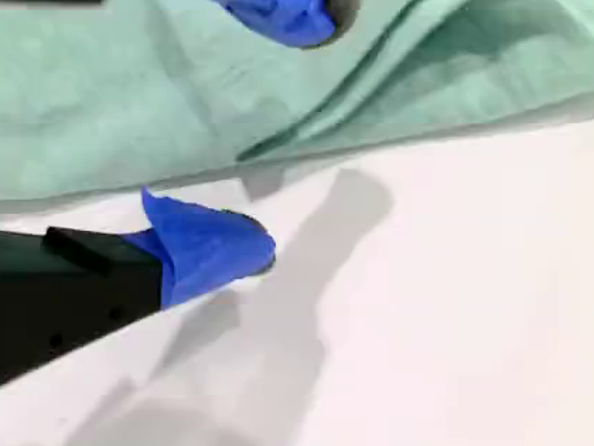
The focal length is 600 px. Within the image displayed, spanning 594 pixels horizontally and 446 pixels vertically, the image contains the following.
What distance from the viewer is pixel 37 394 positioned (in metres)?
0.20

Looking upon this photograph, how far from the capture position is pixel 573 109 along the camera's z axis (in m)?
0.16

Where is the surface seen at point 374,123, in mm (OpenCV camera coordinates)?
(23, -32, 181)

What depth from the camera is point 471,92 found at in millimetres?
171

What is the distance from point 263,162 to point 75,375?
96 millimetres

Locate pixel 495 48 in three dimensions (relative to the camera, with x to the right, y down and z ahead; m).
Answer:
(0.055, -0.053, 0.169)

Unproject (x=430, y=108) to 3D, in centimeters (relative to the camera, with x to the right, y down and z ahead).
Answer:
(3.9, -3.6, 17.6)

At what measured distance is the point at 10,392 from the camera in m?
0.20

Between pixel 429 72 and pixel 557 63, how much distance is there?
0.03 meters

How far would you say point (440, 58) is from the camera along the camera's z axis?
17.5 cm

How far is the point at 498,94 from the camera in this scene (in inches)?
6.63

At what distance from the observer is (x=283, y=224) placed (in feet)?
0.61

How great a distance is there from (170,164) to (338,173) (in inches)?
2.34

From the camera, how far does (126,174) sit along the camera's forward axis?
0.21 metres

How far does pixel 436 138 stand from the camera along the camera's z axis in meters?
0.18
